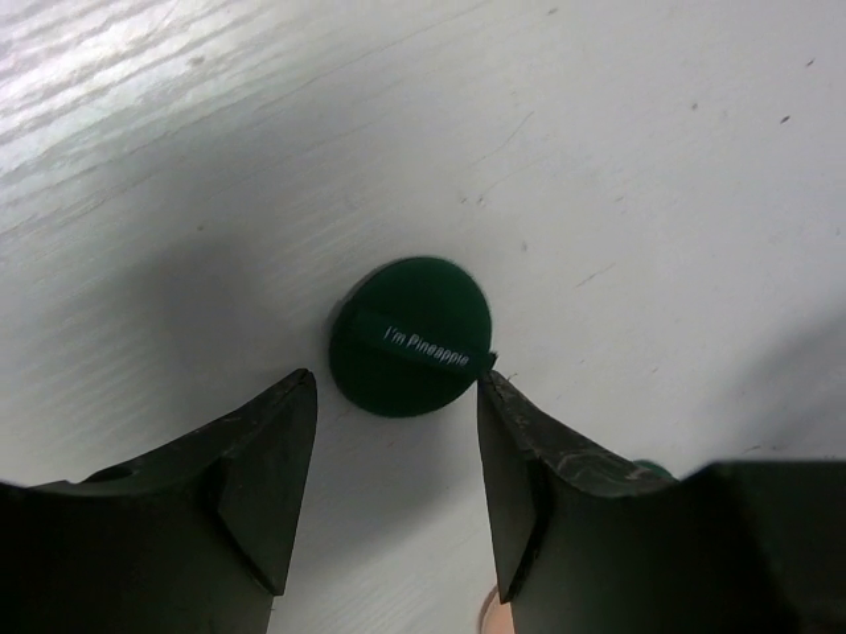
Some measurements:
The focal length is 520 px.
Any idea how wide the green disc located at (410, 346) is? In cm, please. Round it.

About 5 cm.

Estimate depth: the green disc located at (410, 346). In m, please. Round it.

About 0.15 m.

